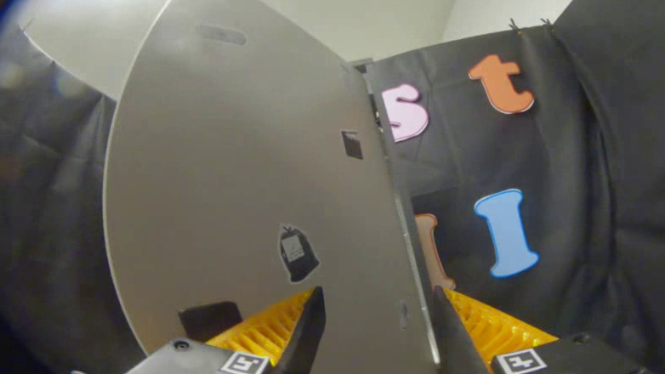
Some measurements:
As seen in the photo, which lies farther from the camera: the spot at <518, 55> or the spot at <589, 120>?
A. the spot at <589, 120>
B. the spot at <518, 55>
B
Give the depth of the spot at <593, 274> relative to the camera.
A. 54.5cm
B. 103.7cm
A
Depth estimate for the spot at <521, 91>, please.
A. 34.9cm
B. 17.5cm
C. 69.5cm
C
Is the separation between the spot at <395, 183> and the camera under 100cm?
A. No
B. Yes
B
